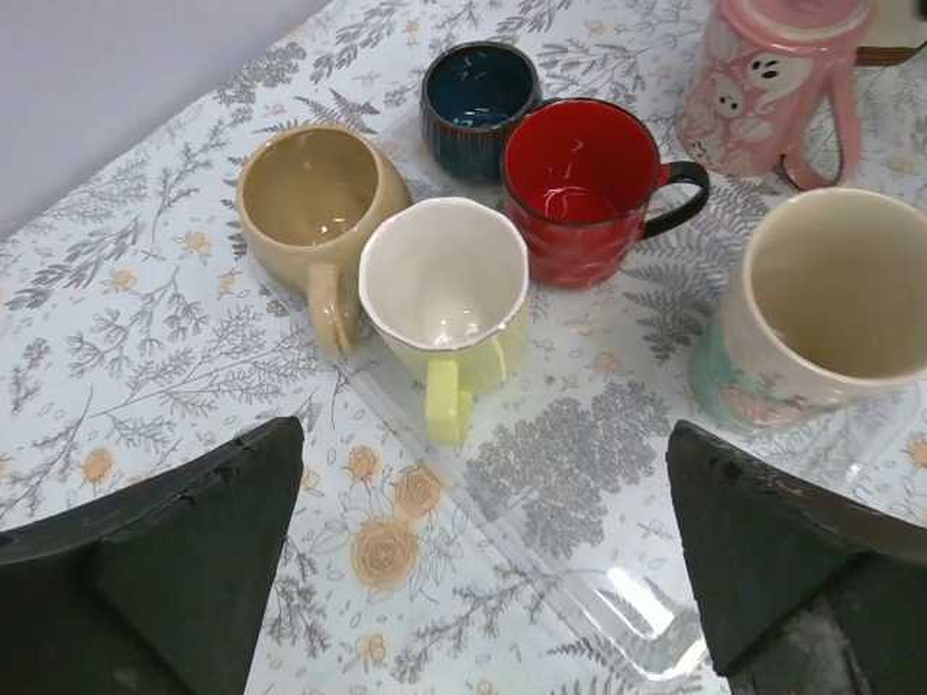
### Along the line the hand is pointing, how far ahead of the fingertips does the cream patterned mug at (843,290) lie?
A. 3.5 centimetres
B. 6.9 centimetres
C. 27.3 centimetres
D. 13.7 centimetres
D.

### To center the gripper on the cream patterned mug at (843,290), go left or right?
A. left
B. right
B.

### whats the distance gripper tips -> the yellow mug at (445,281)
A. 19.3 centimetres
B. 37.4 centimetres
A.

